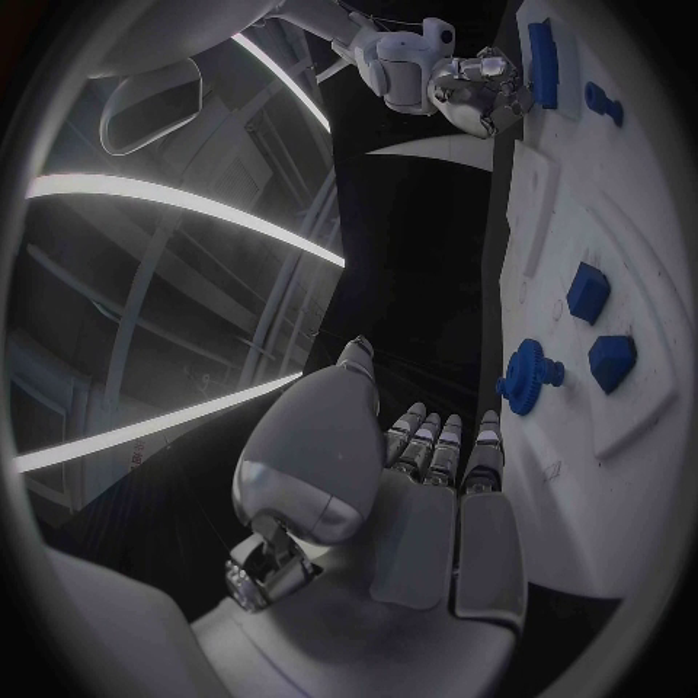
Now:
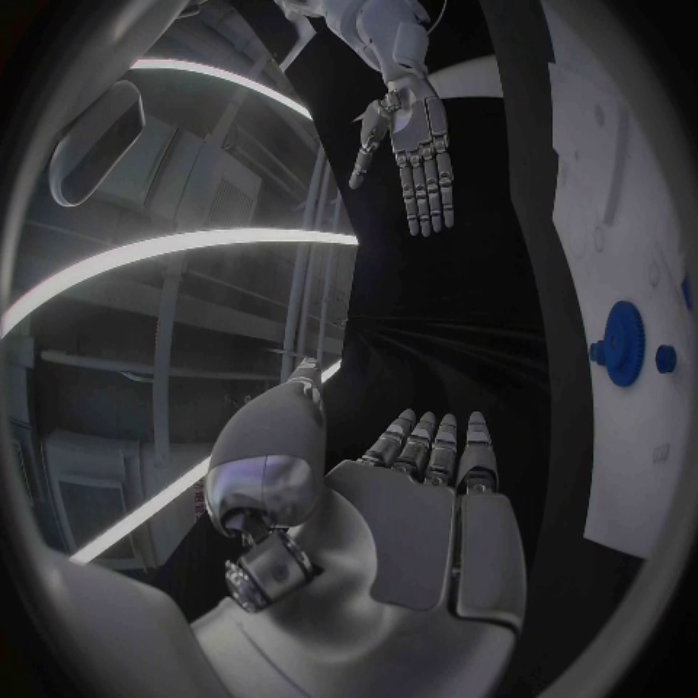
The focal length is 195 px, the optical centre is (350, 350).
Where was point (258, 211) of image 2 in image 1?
[260, 201]
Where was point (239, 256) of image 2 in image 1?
[232, 236]
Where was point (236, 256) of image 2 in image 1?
[229, 235]
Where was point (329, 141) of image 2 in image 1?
[340, 164]
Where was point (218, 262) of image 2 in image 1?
[211, 234]
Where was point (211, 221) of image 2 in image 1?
[215, 192]
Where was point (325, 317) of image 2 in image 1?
[299, 326]
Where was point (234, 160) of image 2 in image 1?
[253, 144]
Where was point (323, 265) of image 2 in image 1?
[309, 276]
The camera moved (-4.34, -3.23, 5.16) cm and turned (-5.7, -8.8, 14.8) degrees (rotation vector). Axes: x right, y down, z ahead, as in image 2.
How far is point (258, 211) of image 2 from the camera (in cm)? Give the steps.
Same point in image 1: (260, 201)
Lens distortion: too large to triangulate
Depth by eye ≈ 207.5 cm
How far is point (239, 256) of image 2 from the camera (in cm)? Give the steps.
Same point in image 1: (232, 236)
Lens distortion: too large to triangulate
Depth by eye ≈ 207.7 cm
